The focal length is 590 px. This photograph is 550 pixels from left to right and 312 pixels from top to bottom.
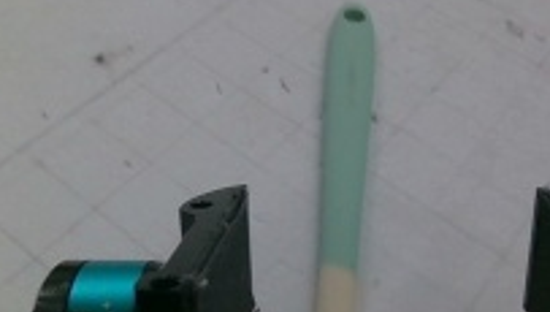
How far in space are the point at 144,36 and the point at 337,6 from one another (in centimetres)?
6.9

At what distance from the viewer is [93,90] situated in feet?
0.620

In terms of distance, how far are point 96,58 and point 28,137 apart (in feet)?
0.118

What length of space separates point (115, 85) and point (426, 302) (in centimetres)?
11.5

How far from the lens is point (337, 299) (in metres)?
0.147

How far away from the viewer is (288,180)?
16.9 centimetres

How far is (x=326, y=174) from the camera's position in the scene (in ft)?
0.557

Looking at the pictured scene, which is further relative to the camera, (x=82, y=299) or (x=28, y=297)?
(x=28, y=297)

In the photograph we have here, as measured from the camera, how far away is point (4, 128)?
179mm

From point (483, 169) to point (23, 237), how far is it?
0.131 meters

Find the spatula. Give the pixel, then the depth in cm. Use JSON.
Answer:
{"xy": [345, 150], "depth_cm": 17.6}

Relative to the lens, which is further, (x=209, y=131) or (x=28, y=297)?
(x=209, y=131)

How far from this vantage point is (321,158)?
175mm

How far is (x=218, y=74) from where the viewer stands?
7.67 inches

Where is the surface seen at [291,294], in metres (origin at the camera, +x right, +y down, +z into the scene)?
(0.004, 0.035, 0.148)

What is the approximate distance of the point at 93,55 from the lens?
19.9 cm

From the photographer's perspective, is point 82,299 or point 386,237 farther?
point 386,237

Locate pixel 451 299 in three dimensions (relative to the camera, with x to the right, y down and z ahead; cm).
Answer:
(4.6, 3.7, 14.7)
